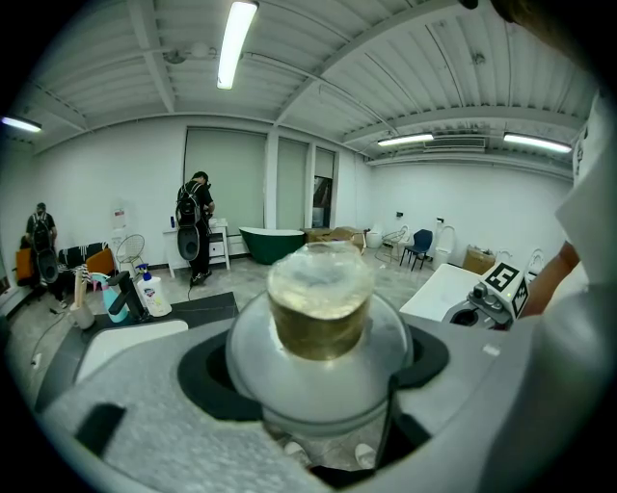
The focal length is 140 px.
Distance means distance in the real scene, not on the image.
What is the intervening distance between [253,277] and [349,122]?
11.443 feet

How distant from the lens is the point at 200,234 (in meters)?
1.68

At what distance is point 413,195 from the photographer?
131.77 inches

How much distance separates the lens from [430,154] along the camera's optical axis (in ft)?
8.00

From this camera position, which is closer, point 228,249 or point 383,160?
point 228,249

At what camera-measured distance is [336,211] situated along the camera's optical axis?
386.5 cm

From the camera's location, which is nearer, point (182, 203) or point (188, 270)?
point (182, 203)

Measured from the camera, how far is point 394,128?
80.14 inches

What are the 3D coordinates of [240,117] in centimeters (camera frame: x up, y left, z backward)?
(242.5, 138.9, -211.0)

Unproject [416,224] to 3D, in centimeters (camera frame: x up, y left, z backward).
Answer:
(49.8, -277.3, -338.4)

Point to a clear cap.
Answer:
(319,280)

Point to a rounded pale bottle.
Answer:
(319, 361)

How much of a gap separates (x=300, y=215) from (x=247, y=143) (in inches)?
77.38

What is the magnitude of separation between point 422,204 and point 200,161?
199.05 inches

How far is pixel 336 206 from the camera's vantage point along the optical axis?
3833 millimetres

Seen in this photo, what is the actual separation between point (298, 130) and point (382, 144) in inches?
73.67

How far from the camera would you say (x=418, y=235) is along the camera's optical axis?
2715mm

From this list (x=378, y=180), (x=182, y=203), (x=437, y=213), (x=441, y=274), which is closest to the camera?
(x=441, y=274)

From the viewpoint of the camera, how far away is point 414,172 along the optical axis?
3.19 meters
